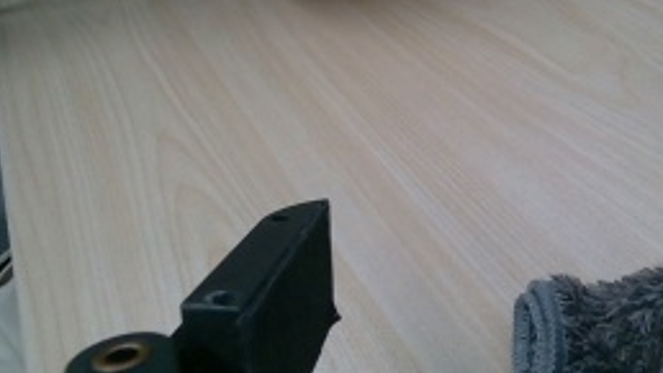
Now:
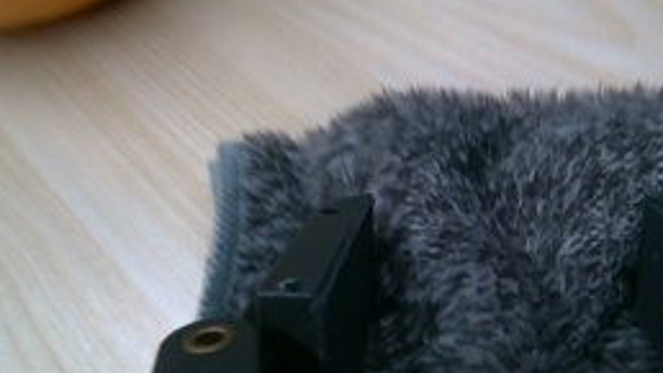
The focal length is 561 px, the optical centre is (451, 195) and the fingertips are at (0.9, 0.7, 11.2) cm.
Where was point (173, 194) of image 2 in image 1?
[449, 289]
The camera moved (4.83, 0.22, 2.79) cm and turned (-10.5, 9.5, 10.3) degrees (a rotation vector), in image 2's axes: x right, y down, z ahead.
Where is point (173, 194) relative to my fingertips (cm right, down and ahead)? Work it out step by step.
Match in image 1: (449, 289)
Lens distortion: small
Corrected for the turn = (449, 289) rotated by (10.5, -9.5, -10.3) degrees = (364, 193)
Parallax in x = 364 - 173 = 191 px
Pixels from centre = 364 - 451 = -87 px
Depth = (focal length * move right - pixels from centre * move ahead) / parallax = (561 * 4.83 - (-87) * 2.79) / 191 = (2709.63 - (-242.73)) / 191 = 2952.36 / 191 = 15.5 cm
Right of the camera = (x - centre x) * depth / focal length = (173 - 451) * 15.5 / 561 = -7.7 cm
Down from the camera = (y - centre y) * depth / focal length = (194 - 195) * 15.5 / 561 = 0.0 cm
From the fingertips = (right, down, depth) - fingertips = (-7.7, 0.0, 15.5) - (0.9, 0.7, 11.2) = (-8.6, -0.7, 4.3) cm
Would closing now pinch that exact spot? no
